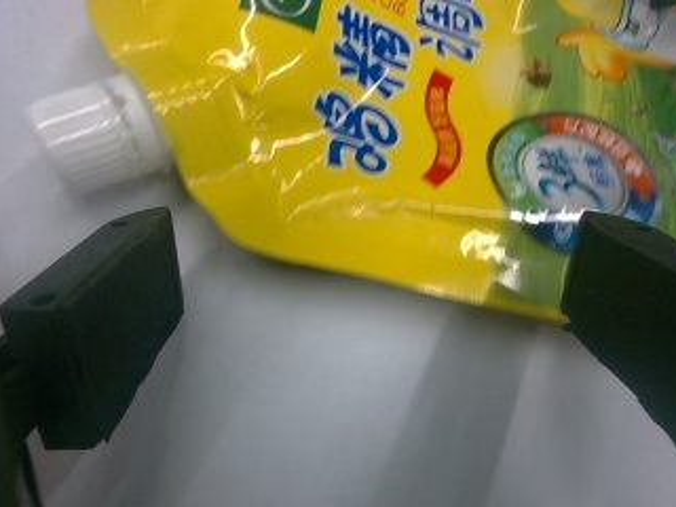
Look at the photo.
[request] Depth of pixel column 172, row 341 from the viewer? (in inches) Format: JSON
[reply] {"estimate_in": 3.8}
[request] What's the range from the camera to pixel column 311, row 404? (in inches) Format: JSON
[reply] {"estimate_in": 3.7}
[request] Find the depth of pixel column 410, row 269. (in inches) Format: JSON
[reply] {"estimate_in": 3.7}
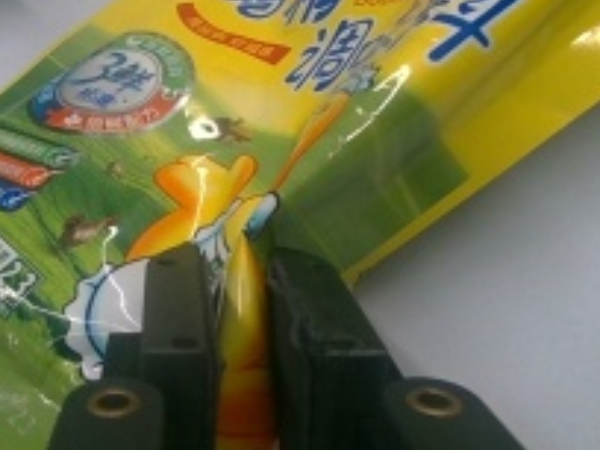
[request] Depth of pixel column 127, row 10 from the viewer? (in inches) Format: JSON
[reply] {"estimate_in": 6.9}
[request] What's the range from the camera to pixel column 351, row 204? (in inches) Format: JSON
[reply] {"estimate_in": 4.1}
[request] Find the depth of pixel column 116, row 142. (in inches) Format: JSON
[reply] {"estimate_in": 5.0}
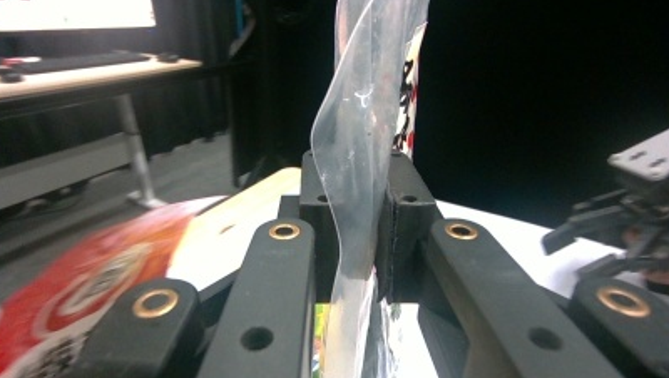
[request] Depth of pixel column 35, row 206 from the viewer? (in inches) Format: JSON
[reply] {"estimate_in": 70.7}
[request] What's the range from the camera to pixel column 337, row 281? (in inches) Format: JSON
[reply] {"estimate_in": 3.6}
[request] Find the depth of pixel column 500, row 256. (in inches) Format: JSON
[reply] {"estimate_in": 2.7}
